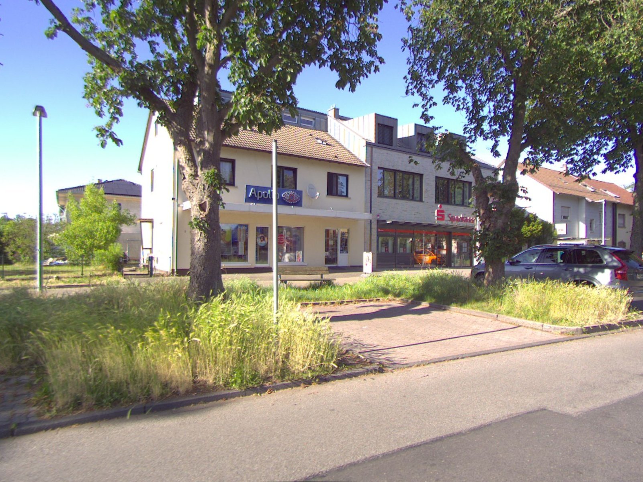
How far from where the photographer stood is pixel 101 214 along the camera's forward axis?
25855 mm

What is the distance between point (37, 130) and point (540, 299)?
12.2 m

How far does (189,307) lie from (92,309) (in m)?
1.41

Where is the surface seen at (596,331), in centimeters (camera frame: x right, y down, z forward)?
(536, 170, 784)

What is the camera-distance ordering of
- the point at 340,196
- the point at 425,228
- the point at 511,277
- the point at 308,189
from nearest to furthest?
1. the point at 511,277
2. the point at 308,189
3. the point at 340,196
4. the point at 425,228

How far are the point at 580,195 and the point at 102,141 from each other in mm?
42460

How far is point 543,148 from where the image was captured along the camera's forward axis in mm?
12462

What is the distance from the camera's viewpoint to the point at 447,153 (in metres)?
12.4

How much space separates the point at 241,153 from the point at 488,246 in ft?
43.3

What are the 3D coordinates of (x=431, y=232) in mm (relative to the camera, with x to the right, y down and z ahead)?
(9088, -697, 33008)

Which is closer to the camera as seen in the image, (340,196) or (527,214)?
(340,196)

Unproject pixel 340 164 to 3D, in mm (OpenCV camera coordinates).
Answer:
(1140, -4328, 23303)

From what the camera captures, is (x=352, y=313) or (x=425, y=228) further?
(x=425, y=228)

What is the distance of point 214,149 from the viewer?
714 centimetres

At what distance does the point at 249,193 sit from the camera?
18.6 meters

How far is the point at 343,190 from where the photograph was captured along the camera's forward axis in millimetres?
23809

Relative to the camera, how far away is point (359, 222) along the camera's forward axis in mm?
24087

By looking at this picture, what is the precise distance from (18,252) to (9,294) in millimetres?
22579

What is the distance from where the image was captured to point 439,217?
92.5ft

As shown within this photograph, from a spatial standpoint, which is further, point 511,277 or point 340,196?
point 340,196

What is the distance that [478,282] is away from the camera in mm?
10723

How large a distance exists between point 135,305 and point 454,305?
731 cm

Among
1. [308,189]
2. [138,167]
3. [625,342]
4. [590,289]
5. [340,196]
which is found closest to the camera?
[625,342]
